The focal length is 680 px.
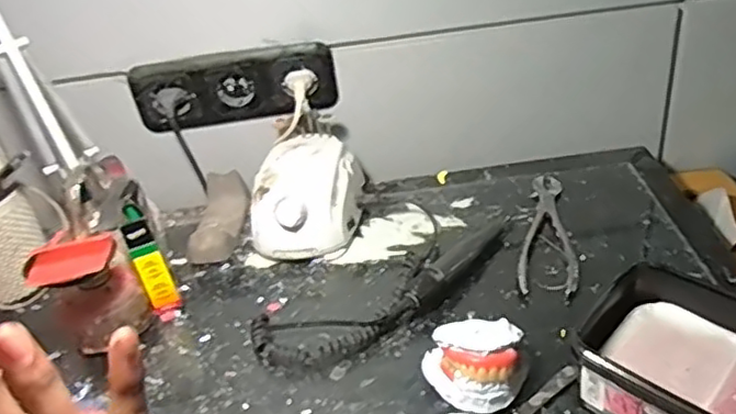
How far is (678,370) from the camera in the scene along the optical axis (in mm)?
498

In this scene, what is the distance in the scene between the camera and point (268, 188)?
0.702m

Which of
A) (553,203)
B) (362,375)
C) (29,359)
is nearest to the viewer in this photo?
(29,359)

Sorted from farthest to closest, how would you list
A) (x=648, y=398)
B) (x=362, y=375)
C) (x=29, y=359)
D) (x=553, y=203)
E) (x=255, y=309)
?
(x=553, y=203), (x=255, y=309), (x=362, y=375), (x=648, y=398), (x=29, y=359)

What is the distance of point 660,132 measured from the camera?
2.749 feet

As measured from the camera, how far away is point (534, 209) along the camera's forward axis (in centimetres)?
72.8

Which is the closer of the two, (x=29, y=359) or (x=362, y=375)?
(x=29, y=359)

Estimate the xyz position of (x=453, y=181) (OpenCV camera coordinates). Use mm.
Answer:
(102, -30, 795)

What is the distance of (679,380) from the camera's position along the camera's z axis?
1.610 ft

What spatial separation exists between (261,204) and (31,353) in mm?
416

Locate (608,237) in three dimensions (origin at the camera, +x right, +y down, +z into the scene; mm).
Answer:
(247, 32, 678)

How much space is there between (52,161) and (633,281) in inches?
22.16

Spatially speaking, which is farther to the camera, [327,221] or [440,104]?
[440,104]

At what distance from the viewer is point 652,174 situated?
753mm

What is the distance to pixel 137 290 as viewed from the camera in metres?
0.641

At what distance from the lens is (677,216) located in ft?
2.252

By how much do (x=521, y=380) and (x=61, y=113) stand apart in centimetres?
50.5

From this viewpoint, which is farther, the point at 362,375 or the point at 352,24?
the point at 352,24

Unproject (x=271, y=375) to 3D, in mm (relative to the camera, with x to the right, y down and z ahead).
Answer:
(-81, 143, 588)

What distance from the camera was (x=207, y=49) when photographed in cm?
73.9

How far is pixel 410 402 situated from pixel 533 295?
0.164 m

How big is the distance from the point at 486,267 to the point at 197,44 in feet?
1.259

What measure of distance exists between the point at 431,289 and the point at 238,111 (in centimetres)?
31.7
